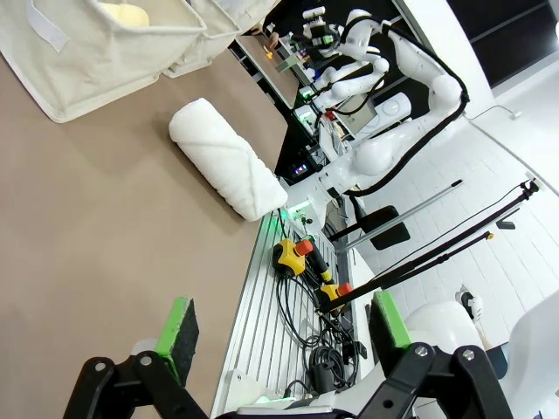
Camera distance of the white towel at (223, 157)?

0.458 metres.

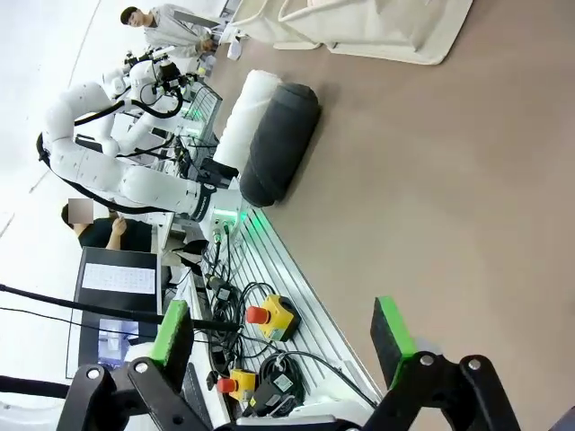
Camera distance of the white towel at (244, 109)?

0.632 metres.

